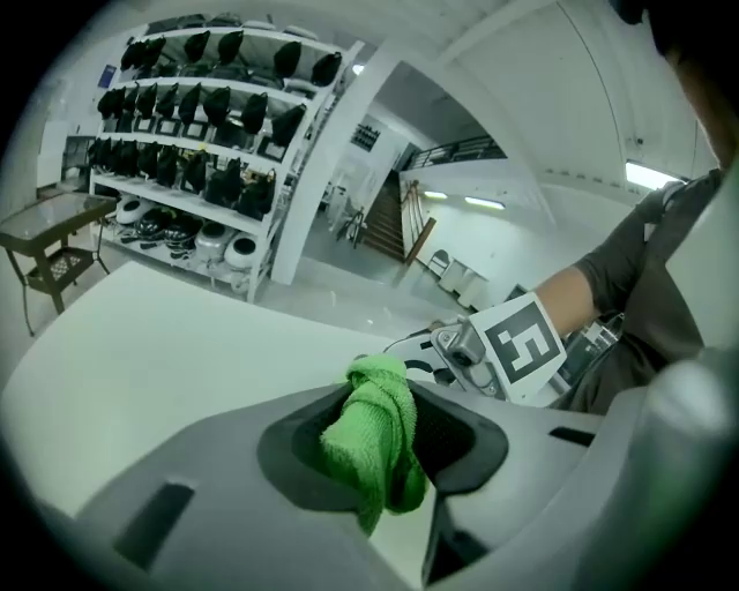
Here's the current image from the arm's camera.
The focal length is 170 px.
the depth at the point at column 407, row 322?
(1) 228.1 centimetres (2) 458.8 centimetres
1
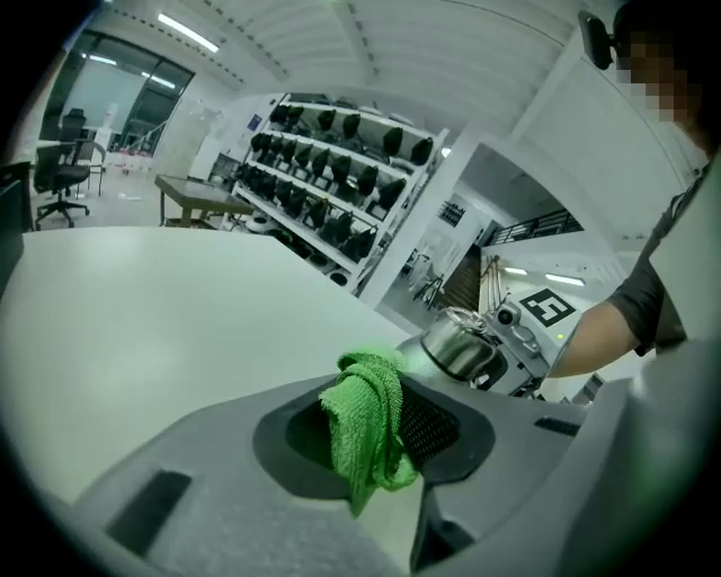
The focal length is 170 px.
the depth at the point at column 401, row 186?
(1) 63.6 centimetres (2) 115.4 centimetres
2
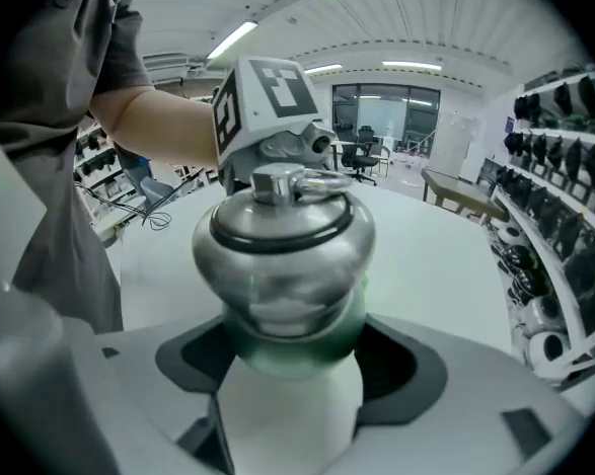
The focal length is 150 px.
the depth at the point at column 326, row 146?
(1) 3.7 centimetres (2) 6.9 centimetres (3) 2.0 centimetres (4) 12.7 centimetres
4
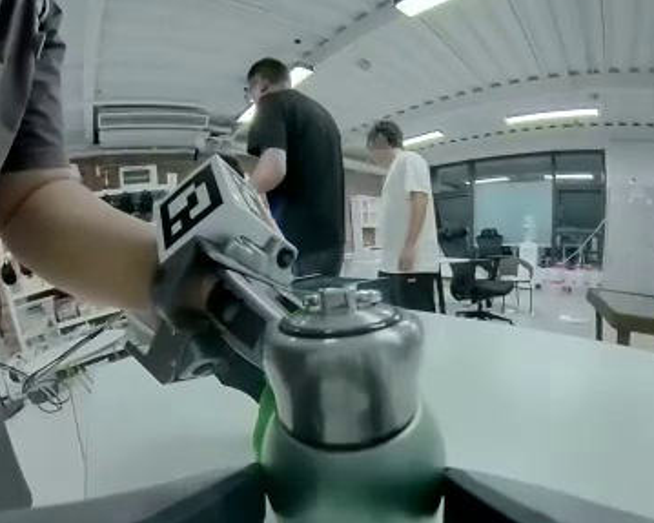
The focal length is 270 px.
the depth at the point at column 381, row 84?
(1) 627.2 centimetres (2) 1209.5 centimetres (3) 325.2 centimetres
3
